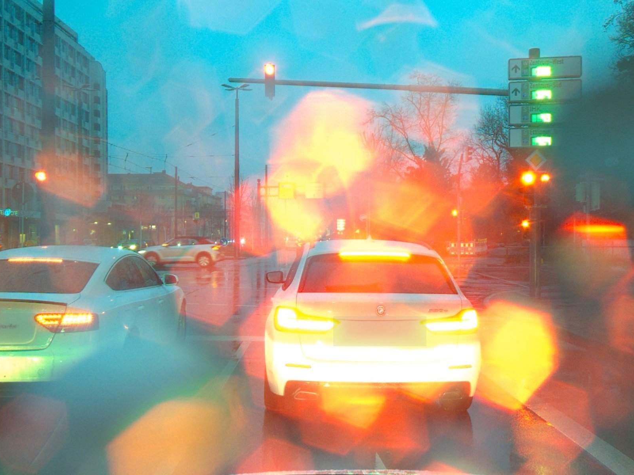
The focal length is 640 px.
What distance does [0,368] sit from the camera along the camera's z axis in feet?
16.3

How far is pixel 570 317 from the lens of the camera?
11.8 m

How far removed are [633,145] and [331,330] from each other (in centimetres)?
1349

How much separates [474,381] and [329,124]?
6497 cm

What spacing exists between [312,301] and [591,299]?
1256 cm

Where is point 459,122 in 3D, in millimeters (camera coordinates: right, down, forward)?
(3724, -2863, 16618)

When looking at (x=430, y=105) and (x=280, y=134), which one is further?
(x=280, y=134)

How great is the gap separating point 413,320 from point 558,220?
257 feet

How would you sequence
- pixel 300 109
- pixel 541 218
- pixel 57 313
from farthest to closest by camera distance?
pixel 541 218 > pixel 300 109 > pixel 57 313

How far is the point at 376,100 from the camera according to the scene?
4770mm

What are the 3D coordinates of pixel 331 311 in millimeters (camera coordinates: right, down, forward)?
(114, 534, 4860)

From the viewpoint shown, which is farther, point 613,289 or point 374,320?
point 613,289

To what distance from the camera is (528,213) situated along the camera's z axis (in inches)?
2892

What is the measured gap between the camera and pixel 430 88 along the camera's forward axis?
661 inches

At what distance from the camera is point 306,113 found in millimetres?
68420

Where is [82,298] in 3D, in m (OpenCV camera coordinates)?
(-1.94, 0.48, 5.33)

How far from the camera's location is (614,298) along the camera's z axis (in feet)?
51.0

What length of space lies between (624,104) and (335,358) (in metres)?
13.6

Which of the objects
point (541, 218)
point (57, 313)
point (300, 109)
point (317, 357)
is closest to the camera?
point (317, 357)

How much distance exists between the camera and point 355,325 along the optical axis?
4.85 meters

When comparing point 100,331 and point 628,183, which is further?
point 628,183

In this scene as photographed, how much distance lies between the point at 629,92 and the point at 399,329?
1334 centimetres

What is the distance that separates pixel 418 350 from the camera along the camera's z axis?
15.9 ft
